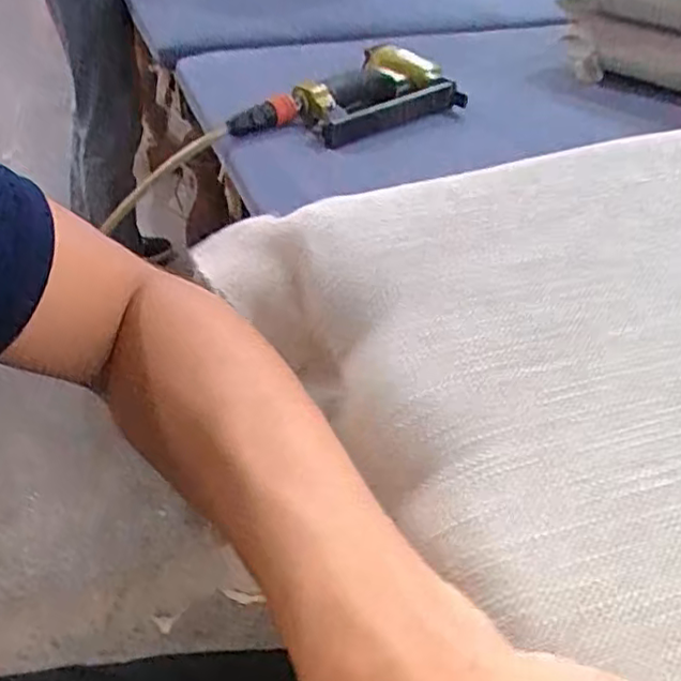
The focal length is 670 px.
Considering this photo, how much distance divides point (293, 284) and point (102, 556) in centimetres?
97.7

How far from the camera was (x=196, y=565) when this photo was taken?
1.166 meters

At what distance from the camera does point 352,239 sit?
0.384 meters

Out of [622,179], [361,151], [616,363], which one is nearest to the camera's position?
[616,363]

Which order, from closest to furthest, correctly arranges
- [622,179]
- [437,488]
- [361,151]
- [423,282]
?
[437,488] → [423,282] → [622,179] → [361,151]

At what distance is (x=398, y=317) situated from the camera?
34.1 cm

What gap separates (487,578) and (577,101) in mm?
760

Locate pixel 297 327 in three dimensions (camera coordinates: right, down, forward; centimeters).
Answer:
(-2.5, -0.8, 38.8)

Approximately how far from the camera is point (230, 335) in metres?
0.325

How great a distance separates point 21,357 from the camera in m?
0.323

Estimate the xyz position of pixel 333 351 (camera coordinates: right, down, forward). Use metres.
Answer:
(-0.004, 0.006, 0.369)

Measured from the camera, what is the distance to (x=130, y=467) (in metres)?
1.295

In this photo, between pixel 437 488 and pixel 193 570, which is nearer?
pixel 437 488

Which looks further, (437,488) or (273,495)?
(437,488)

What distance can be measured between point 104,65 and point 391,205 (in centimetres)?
122.4

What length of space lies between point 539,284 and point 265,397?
0.159 metres

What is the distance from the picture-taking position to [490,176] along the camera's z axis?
43.3cm

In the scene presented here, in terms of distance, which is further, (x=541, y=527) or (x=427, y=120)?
(x=427, y=120)

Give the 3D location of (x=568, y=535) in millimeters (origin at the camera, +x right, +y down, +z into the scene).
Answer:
(85, 73, 252)

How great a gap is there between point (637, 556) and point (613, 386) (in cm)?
8.3

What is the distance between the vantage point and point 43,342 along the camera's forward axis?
321mm

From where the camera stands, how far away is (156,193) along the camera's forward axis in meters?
1.906

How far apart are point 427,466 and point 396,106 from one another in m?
0.491
